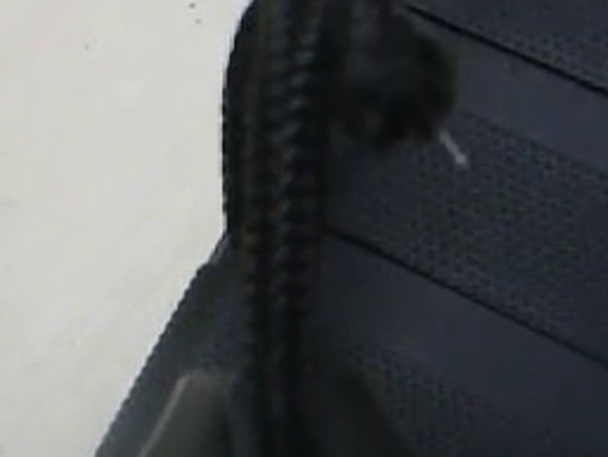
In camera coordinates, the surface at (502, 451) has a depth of 164 mm.
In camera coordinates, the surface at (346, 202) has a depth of 176 mm.
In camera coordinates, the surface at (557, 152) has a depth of 176 mm.
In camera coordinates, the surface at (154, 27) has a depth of 261 mm.
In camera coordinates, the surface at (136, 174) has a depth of 250 mm.
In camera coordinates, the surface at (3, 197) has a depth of 250 mm.
